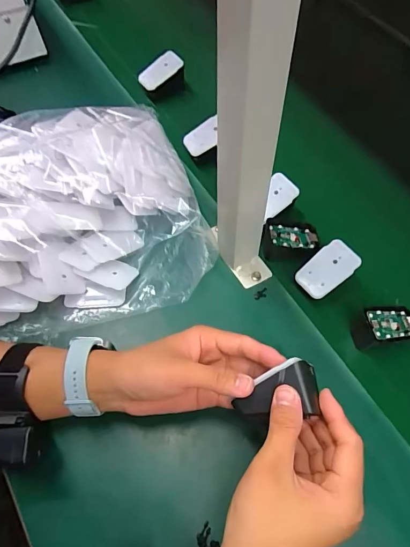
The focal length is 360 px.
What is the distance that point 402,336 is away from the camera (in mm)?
371

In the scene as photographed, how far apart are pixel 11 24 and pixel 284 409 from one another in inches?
27.73

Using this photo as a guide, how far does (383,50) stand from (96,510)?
83.7cm

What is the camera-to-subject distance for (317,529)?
202 mm

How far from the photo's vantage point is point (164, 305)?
1.396ft

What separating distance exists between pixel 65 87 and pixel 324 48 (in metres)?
0.462

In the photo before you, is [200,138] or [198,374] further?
[200,138]

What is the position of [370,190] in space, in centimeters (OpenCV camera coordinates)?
(25.7, -11.5, 57.6)

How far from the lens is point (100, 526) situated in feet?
0.984

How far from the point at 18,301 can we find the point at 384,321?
399 mm

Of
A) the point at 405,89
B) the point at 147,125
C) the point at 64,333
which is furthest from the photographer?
the point at 405,89

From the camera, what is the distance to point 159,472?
0.331m

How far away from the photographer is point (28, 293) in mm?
412

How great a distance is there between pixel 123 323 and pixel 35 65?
20.55 inches

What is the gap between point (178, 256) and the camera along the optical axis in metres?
0.462

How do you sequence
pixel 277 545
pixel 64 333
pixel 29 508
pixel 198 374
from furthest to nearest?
pixel 64 333 → pixel 29 508 → pixel 198 374 → pixel 277 545

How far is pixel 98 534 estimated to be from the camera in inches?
11.66

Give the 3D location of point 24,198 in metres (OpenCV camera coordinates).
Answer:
(-0.200, -0.073, 0.444)

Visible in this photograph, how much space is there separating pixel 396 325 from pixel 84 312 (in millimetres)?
346

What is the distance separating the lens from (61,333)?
40.9cm

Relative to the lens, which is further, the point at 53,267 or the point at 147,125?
the point at 147,125

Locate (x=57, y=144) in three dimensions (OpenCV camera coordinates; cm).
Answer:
(-17.3, -14.1, 48.2)
